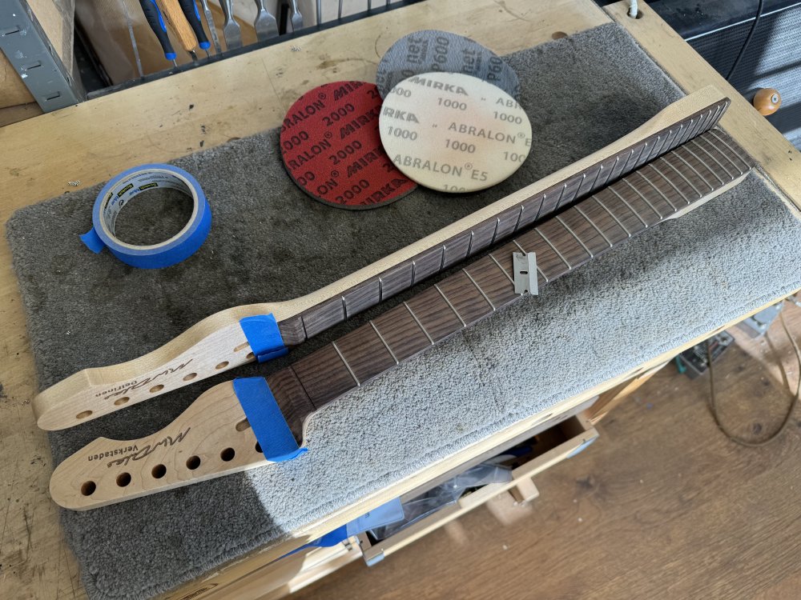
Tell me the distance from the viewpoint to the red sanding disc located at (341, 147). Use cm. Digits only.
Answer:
80.9
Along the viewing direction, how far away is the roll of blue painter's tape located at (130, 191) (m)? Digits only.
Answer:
0.771
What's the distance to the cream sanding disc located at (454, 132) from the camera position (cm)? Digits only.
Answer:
80.5
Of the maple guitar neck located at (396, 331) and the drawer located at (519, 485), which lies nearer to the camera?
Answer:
maple guitar neck
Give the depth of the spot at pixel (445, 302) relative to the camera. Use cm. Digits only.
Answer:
71.9
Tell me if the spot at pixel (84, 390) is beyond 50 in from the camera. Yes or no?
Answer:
no
